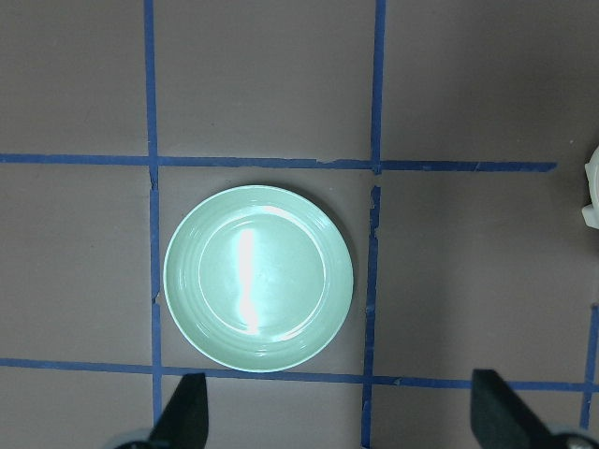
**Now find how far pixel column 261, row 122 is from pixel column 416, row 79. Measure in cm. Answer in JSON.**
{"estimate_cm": 16.8}

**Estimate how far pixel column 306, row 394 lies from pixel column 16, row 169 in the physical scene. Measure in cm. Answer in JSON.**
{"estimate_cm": 41.7}

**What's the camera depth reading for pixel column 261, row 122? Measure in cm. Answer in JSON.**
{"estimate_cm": 46.5}

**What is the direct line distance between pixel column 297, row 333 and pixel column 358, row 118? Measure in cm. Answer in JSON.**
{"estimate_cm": 24.6}

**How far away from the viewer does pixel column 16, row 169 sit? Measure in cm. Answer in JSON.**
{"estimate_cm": 48.7}

